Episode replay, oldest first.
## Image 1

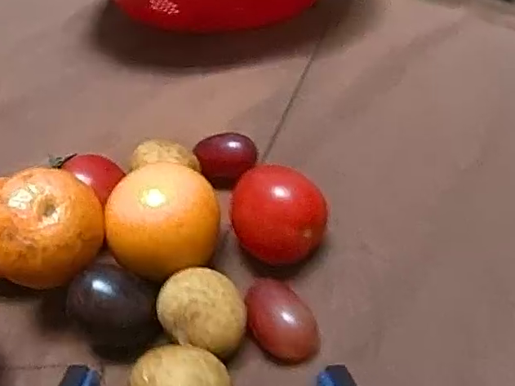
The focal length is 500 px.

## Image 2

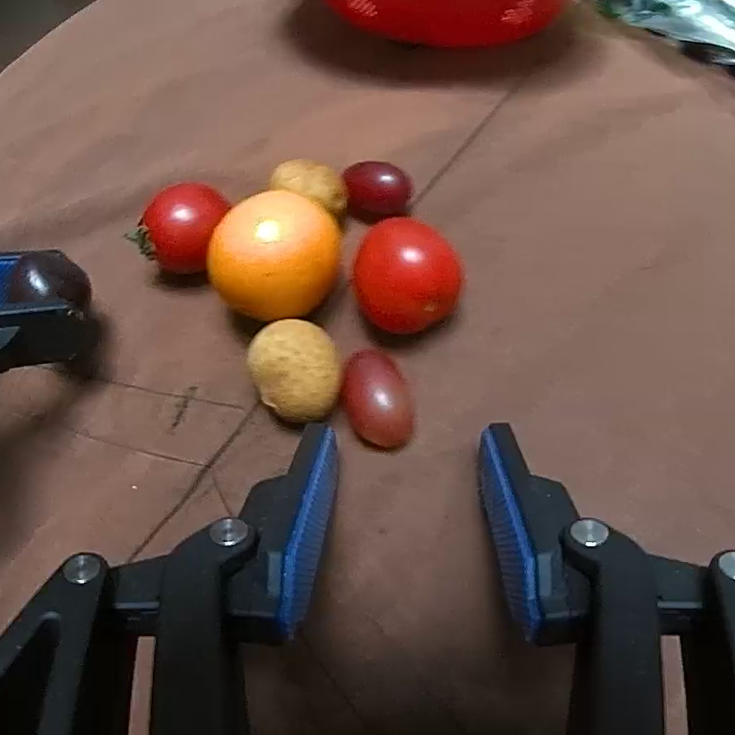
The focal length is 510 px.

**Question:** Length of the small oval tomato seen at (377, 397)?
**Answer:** Approximately 2.7 centimeters.

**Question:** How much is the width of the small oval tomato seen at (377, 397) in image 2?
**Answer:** Somewhere near 1.8 centimeters.

